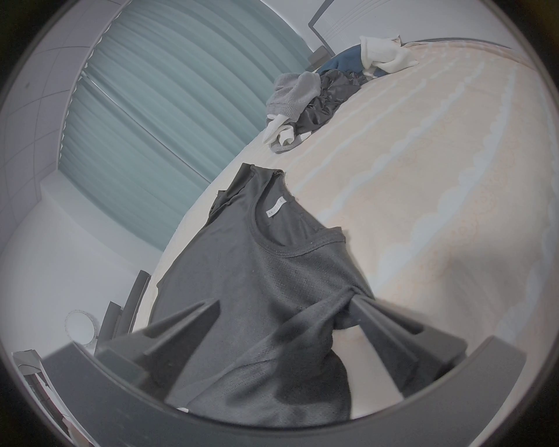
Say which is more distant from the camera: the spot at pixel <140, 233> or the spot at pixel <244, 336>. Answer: The spot at pixel <140, 233>.
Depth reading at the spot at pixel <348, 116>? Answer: 0.231 m.
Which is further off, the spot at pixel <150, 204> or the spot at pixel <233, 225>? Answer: The spot at pixel <150, 204>.
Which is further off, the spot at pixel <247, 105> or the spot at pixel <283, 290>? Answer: The spot at pixel <247, 105>.
